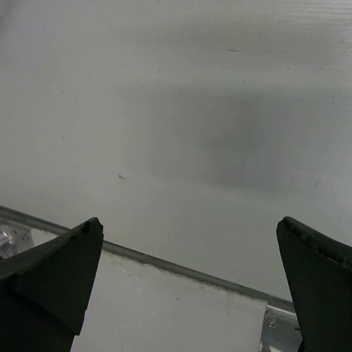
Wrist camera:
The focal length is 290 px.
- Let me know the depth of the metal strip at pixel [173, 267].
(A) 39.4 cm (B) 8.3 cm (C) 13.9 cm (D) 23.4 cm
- A
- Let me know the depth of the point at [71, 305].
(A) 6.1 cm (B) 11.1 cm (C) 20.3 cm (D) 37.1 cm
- B
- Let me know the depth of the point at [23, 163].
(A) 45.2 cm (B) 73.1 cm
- A
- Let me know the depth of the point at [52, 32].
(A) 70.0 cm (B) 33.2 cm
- B
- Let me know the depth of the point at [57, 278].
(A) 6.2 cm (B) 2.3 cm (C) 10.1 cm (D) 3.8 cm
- C
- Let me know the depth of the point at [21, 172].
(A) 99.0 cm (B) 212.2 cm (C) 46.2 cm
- C
